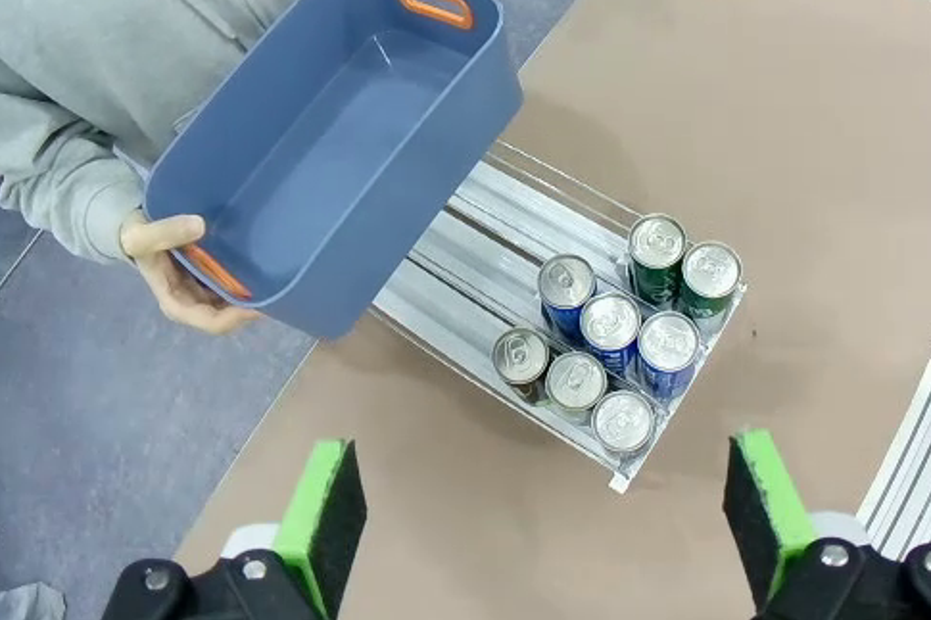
**Question:** the blue can at pixel (567, 277) broader than 2.6 inches
(Y/N)
**Answer:** N

**Question:** Give the depth of the blue can at pixel (567, 277) relative to the camera. (in inches) Reply in plain English.
**Answer:** That's 23.6 inches.

